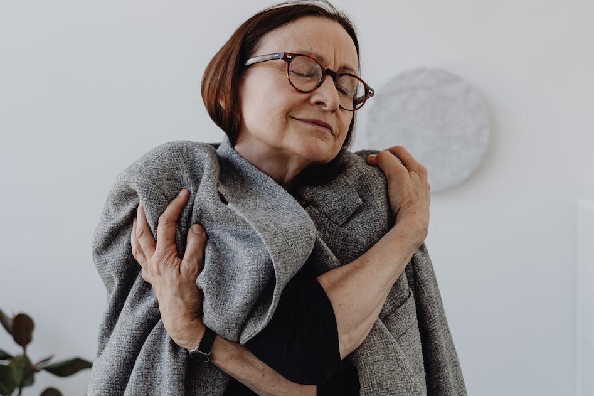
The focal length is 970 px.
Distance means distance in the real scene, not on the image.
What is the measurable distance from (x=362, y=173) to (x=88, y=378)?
1494mm

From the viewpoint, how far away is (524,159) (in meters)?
2.51

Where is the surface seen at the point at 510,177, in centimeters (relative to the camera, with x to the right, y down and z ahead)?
(56, -5, 251)

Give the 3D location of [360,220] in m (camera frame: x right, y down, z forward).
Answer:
(0.09, 0.03, 1.36)

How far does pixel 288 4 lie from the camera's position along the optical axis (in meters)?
1.37

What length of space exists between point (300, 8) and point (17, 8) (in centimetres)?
148

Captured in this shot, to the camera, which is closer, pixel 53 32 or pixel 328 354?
pixel 328 354

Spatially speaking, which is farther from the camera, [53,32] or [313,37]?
[53,32]

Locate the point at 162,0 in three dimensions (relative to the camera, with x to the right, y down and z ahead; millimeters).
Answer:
(-354, -517, 2576)

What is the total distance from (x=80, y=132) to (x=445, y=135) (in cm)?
97

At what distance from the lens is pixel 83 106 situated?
8.53 ft

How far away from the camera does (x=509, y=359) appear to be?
2.51 m

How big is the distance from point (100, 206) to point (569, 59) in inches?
50.7

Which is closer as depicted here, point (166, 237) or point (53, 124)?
point (166, 237)

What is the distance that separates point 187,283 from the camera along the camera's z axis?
1245 millimetres

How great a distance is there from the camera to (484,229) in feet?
8.26

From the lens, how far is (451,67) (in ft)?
8.27

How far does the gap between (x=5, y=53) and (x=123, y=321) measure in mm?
1496

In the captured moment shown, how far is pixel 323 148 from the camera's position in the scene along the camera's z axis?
1318 millimetres

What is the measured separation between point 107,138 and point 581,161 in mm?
1248

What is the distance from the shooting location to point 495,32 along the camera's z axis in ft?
8.23
